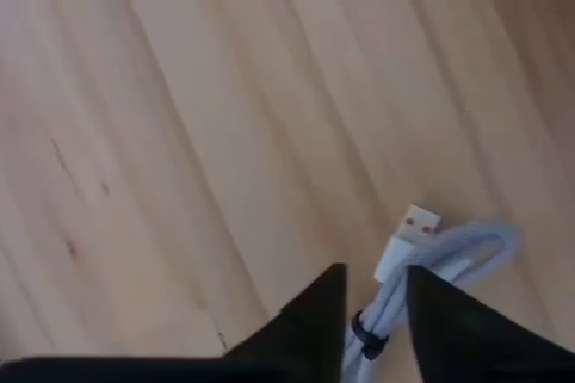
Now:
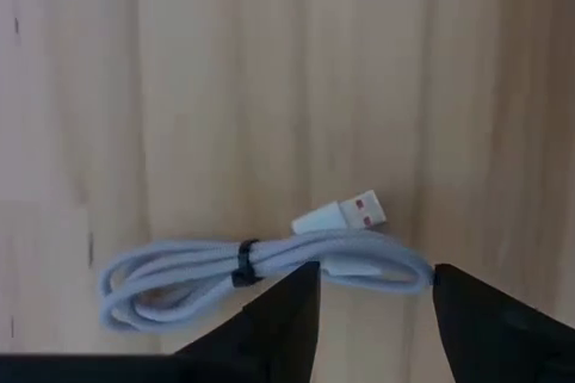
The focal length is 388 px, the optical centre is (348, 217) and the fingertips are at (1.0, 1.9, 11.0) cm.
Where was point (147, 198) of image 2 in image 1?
[250, 280]
